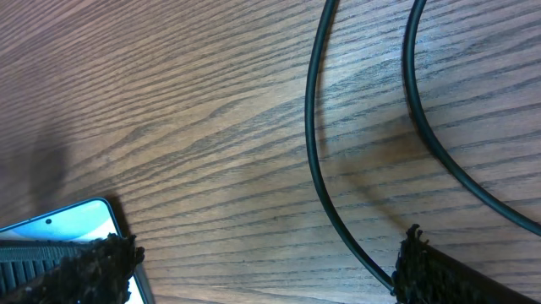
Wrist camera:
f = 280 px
For alignment with the phone, would you move the gripper left or right?

left

In the approach direction, what's the distance between the fingertips and the phone? (in cm) Leave out the unit.

8.7

